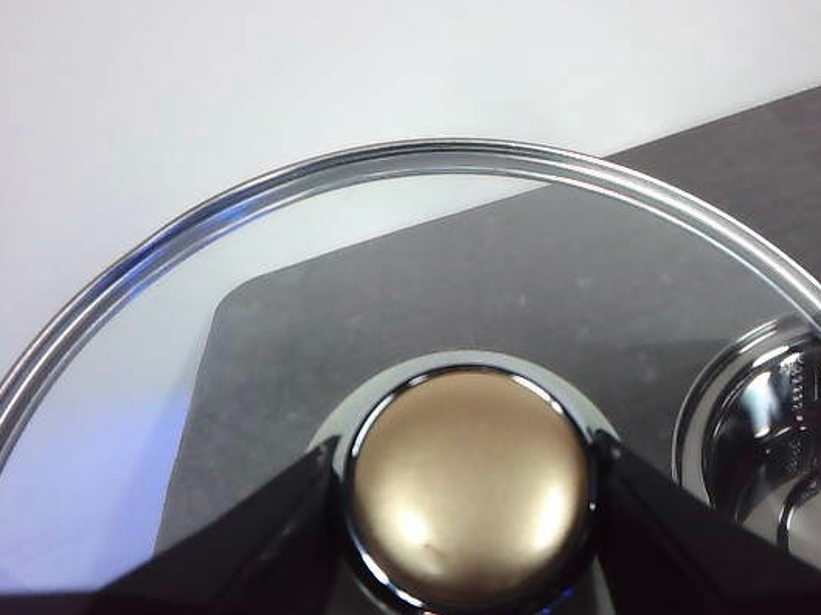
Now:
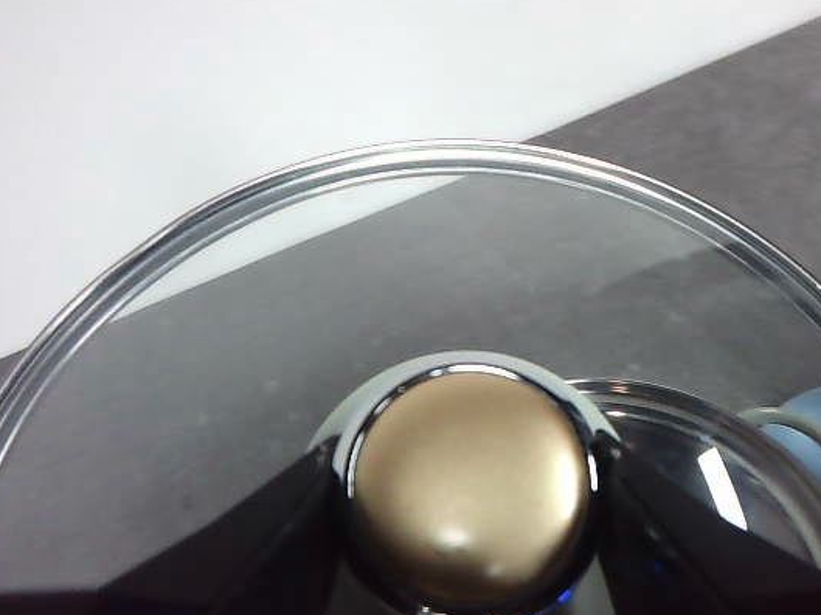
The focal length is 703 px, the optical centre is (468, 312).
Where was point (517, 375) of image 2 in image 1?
moved
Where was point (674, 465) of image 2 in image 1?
out of view
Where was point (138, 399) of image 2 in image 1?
[469, 275]
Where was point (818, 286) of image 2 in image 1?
out of view
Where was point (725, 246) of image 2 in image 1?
out of view
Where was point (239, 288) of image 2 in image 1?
[560, 191]
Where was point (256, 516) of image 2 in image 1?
on the gripper
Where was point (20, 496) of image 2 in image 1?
[378, 335]
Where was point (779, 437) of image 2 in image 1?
out of view
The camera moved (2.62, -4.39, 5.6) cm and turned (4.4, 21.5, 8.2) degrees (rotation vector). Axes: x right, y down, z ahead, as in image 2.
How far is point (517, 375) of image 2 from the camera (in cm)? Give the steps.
In image 1: it moved, so can't triangulate
Depth ≈ 11.9 cm
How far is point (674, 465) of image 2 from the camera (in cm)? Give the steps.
In image 1: out of view, so can't triangulate
Depth ≈ 36.0 cm
